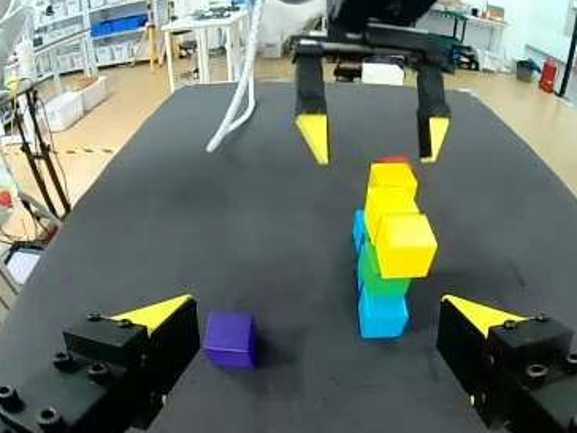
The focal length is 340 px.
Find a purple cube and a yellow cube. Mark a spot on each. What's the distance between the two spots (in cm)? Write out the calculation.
Purple cube: pixel (230, 341), depth ≈ 19.1 cm
Yellow cube: pixel (406, 241), depth ≈ 19.4 cm
Gap across the image ≈ 12.8 cm
Depth gap = 19.4 - 19.1 = 0.3 cm
Straight-line distance = √(gap across the image² + depth gap²) = √(12.8² + 0.3²) = 12.8 cm
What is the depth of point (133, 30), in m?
3.509
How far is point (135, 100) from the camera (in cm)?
268.8
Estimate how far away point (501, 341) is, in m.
0.060
